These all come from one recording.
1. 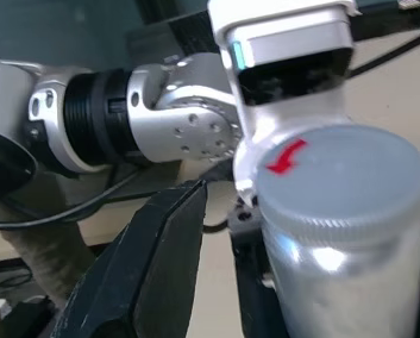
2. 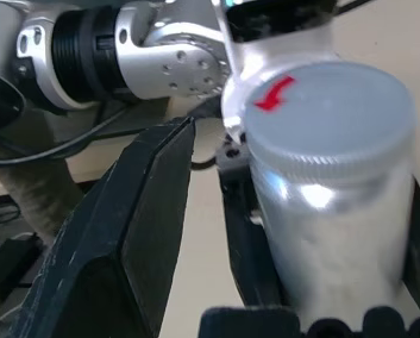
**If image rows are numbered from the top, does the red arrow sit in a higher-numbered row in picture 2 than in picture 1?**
no

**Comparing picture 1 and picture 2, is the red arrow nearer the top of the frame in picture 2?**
yes

